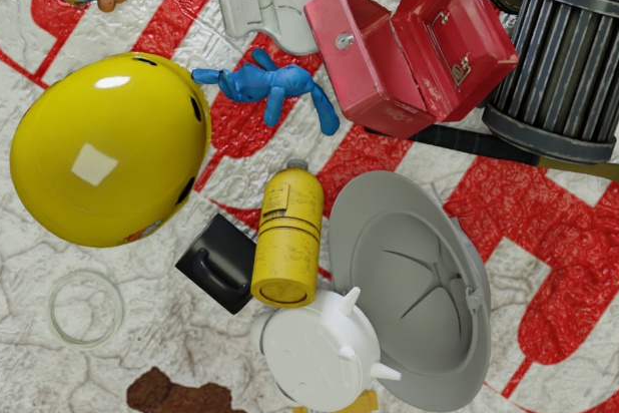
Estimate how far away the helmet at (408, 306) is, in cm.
101.8
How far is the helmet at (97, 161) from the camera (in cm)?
101.4
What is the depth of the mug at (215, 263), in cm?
102.4
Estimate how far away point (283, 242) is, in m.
0.979
